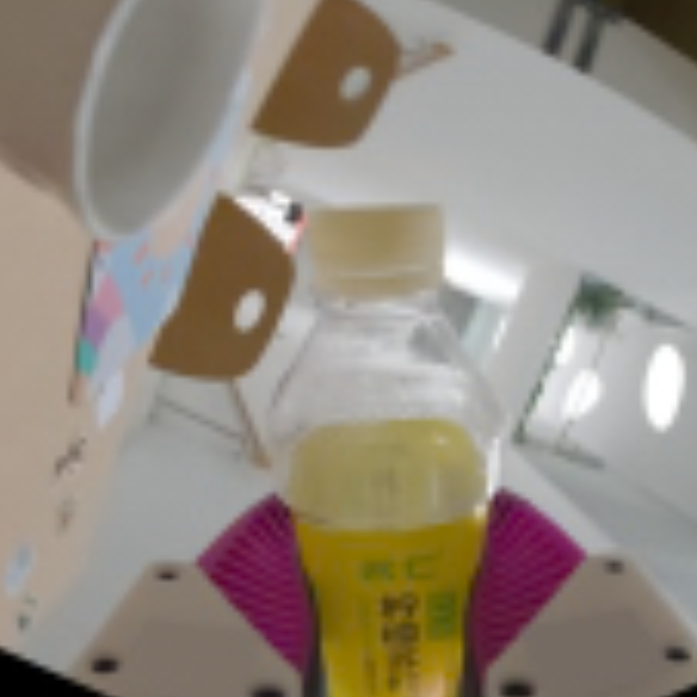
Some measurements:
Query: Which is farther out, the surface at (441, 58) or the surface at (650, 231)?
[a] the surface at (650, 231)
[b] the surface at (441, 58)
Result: a
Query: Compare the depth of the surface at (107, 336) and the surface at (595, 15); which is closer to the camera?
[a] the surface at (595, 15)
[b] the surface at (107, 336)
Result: b
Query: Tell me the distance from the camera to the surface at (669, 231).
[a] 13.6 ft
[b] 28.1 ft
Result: a
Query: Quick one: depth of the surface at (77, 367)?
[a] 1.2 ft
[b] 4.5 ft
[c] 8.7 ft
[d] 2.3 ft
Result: a
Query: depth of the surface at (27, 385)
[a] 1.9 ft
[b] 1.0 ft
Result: b
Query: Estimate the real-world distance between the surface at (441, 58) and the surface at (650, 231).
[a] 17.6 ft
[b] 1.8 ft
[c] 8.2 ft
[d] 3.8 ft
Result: c
